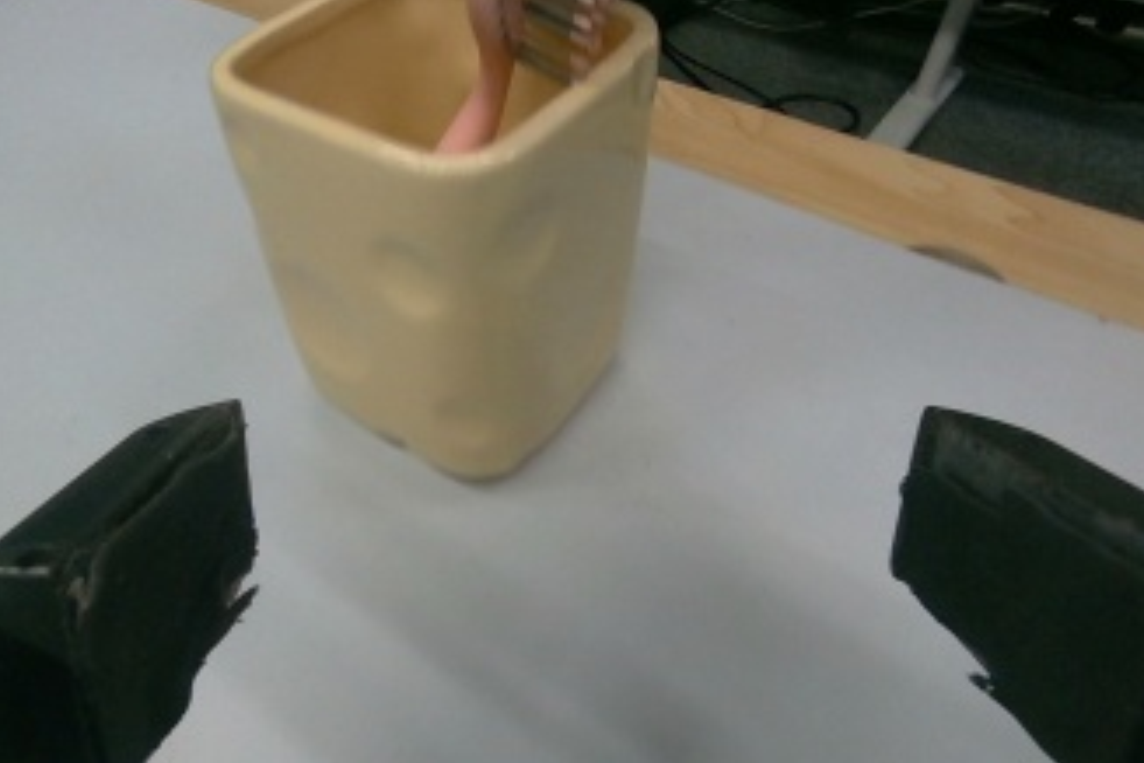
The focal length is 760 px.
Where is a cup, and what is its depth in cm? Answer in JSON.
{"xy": [446, 246], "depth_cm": 15.2}
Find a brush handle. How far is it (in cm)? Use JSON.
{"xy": [484, 89], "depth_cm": 17.1}
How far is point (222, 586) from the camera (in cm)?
8.3
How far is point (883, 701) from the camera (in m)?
0.182
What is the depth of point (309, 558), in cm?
21.3
